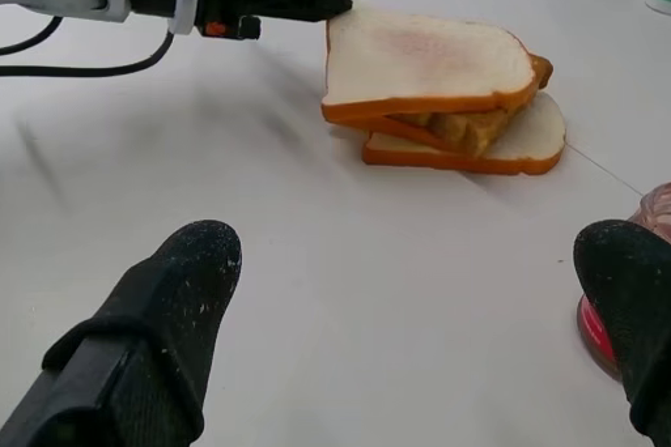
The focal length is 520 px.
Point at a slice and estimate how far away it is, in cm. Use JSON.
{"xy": [400, 64], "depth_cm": 32.4}
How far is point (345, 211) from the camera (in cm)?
30.5
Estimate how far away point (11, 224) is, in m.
0.28
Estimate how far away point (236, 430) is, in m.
0.20
